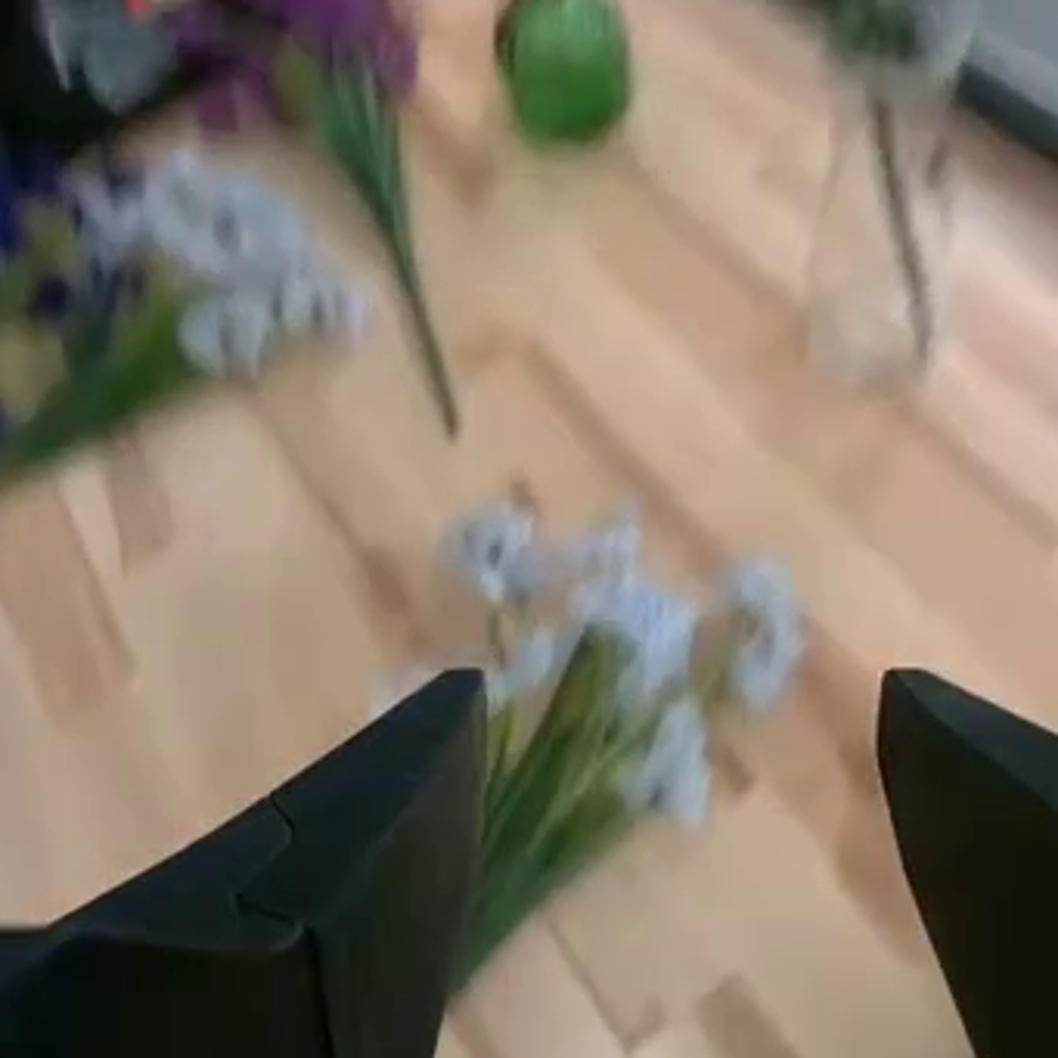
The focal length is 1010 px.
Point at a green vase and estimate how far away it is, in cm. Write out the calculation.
Position in the image: (578, 107)
Edges: (501, 71), (628, 71)
Size in the image = 628 - 501 = 127 px
Physical size: about 6.3 cm
Distance from the camera = focal length * physical size / size in the image = 1010 * 6.3 / 127 = 50.1 cm
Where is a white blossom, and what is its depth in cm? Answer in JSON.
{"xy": [668, 786], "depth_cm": 34.4}
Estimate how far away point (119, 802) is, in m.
0.390
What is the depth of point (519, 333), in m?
0.463
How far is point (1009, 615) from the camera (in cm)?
36.0
